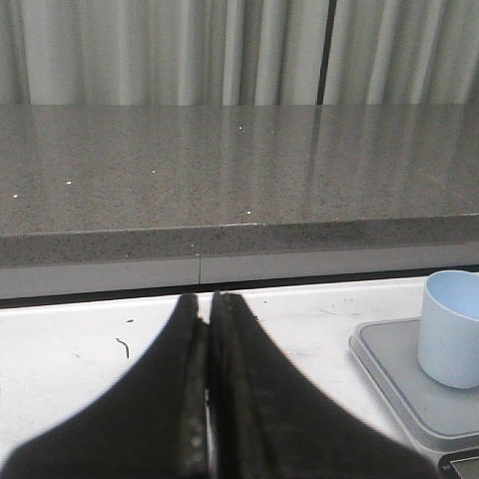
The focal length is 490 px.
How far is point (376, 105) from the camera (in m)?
1.218
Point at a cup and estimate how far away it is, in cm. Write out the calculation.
Location: (453, 339)
Edges: (451, 386), (478, 276)
Apparent size = sqrt((478 - 451)^2 + (386 - 276)^2) = 113 px
Physical size: about 10.1 cm
Distance = focal length * physical size / apparent size = 490 * 10.1 / 113 = 43.8 cm
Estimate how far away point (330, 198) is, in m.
0.669
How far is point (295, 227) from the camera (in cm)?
59.7
